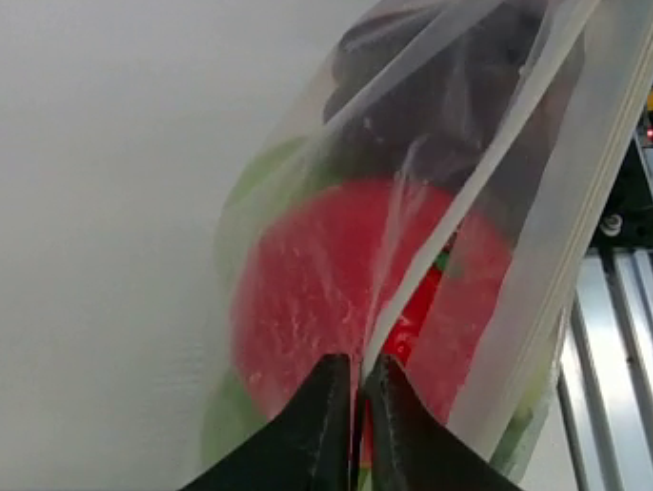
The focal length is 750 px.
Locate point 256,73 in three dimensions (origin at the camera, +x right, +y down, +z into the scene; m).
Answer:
(-0.043, -0.106, 0.467)

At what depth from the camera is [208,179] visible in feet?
1.399

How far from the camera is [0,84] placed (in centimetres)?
43.7

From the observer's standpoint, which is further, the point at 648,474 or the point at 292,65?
the point at 292,65

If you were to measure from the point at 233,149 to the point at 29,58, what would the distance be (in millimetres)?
134

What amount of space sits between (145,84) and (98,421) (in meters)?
0.204

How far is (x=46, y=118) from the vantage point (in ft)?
1.414

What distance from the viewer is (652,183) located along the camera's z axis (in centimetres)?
46.6

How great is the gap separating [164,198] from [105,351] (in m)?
0.092

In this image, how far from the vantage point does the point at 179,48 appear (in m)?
0.467

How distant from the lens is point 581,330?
41.7cm

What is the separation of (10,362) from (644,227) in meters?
0.361

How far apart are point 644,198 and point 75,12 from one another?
36.8cm

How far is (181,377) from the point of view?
14.59 inches

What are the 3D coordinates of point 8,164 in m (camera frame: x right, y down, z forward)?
(-0.174, -0.044, 0.414)

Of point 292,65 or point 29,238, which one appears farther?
point 292,65

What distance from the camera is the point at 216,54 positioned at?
46.9 cm

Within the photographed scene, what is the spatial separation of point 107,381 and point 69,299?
0.159 feet

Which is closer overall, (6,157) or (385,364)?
(385,364)

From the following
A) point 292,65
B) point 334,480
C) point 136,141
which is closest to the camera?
point 334,480

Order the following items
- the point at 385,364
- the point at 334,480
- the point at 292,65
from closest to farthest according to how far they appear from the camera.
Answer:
the point at 334,480
the point at 385,364
the point at 292,65

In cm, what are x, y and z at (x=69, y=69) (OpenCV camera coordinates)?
(-15.2, -10.4, 44.9)

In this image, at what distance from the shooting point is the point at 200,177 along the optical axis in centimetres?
42.6
